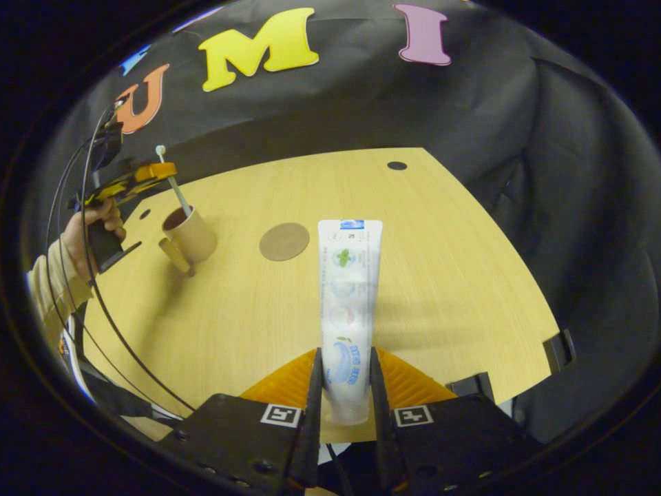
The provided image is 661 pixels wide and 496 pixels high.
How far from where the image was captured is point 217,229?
0.482 metres

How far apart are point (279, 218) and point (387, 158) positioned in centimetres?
39.6

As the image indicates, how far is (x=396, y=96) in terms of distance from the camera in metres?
0.505

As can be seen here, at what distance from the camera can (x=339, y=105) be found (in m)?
0.541

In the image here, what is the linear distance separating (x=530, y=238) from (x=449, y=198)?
59.8cm

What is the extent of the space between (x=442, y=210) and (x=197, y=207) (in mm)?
640

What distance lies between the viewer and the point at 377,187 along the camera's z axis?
51.2 cm

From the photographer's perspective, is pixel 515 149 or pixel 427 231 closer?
pixel 427 231

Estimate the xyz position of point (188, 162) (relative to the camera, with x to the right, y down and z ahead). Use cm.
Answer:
(-52.6, -35.7, 64.8)

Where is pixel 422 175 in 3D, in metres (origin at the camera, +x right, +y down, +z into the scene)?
(0.237, -0.224, 0.537)

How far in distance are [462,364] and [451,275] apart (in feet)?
0.522

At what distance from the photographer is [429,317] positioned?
279 mm

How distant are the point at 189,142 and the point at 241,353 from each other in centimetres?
74.8

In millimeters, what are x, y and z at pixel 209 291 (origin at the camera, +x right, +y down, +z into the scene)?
(-223, 83, 364)

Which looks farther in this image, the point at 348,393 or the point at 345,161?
the point at 345,161

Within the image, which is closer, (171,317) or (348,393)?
(348,393)

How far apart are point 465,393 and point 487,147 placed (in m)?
0.912

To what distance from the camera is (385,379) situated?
3.63 inches

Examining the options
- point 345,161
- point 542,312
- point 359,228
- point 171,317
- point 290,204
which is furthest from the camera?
point 345,161

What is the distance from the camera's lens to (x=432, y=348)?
24.7cm

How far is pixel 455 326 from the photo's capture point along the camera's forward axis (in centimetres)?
26.1

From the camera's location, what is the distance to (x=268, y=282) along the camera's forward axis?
0.359 meters

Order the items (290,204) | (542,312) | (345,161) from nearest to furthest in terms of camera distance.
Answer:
(542,312) → (290,204) → (345,161)
